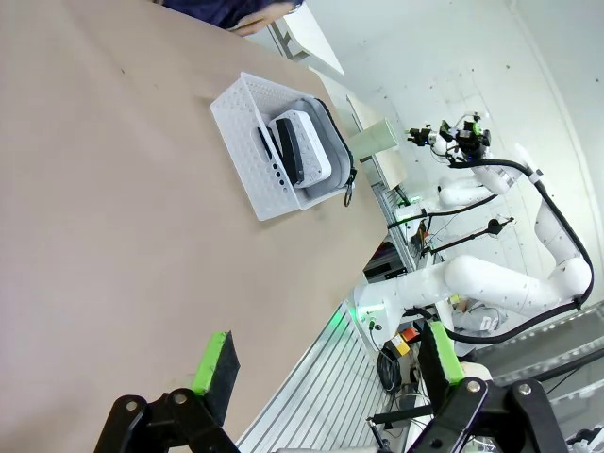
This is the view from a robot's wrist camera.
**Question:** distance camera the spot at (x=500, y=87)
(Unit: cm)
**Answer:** That's 284.9 centimeters.

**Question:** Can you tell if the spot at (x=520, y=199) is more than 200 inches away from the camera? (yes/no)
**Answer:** No

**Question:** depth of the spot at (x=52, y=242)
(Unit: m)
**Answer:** Depth: 0.223 meters.

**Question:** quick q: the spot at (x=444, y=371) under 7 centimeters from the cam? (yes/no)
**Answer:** No

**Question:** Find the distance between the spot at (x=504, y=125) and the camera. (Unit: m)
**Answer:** Around 2.944 meters.

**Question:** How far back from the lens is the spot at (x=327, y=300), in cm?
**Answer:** Approximately 59.1 centimeters.

